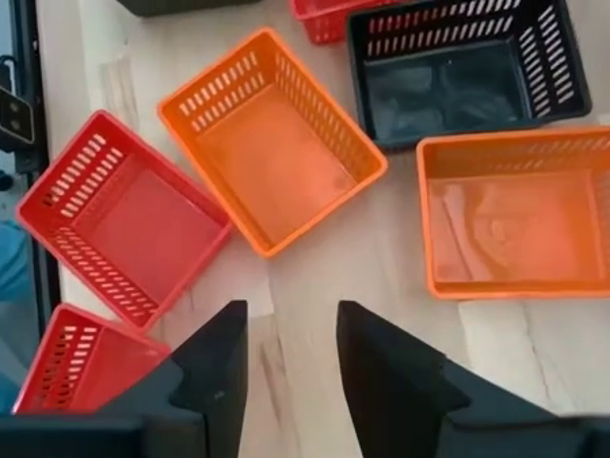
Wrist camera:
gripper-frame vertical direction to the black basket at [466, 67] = up
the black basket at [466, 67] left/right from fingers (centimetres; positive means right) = +17.0
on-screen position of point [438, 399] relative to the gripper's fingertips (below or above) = below
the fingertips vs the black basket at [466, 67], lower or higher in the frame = lower
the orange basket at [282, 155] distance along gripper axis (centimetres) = 29.6
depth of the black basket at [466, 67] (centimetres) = 37.0
